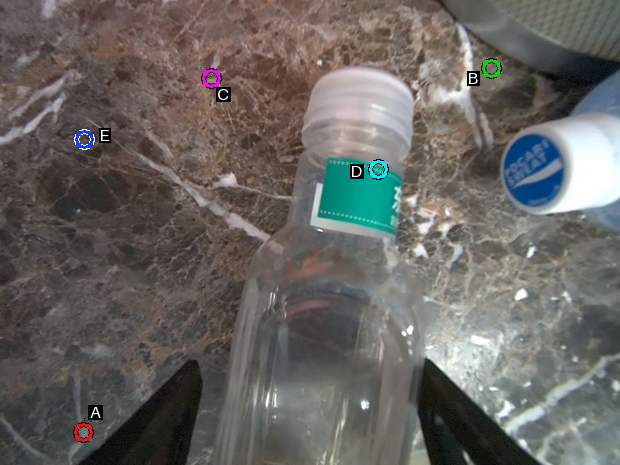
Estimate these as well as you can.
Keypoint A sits 12.7 cm from the camera.
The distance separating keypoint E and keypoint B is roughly 20.7 cm.
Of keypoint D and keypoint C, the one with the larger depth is keypoint C.
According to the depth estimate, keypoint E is 12.9 cm from the camera.
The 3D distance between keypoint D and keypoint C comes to 10.0 cm.
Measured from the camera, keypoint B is 13.0 cm away.
